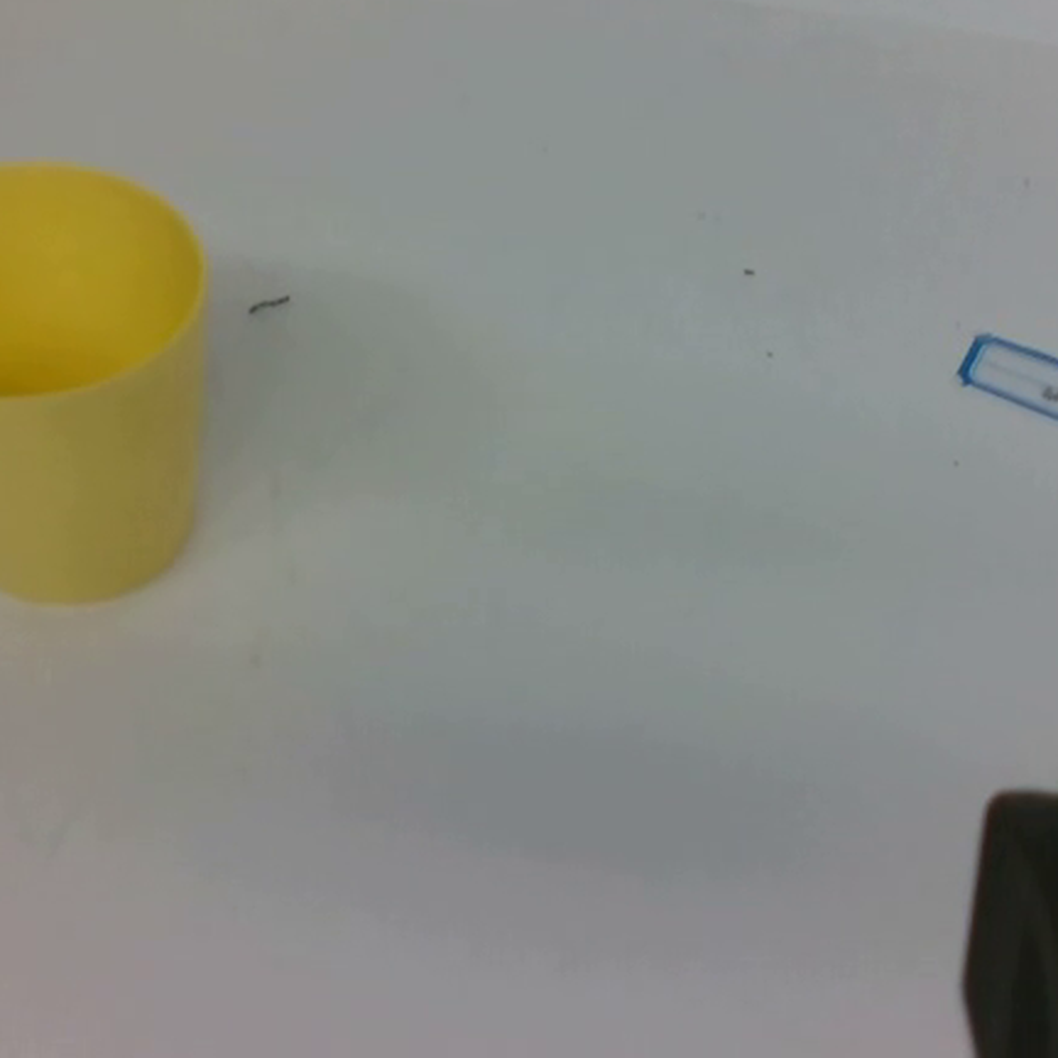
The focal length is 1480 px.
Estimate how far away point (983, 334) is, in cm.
47.0
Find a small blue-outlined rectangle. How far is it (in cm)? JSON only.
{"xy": [1005, 371], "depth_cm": 45.9}
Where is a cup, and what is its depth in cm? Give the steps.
Position in the image: (20, 300)
Edge pixels: (18, 165), (18, 596)
Span in the image = 596 − 165 = 431 px
True span ≈ 10.2 cm
Depth = focal length × true span ÷ span in the image = 1480 × 10.2 ÷ 431 = 35.0 cm
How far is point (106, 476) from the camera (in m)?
0.324
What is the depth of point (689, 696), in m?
0.368
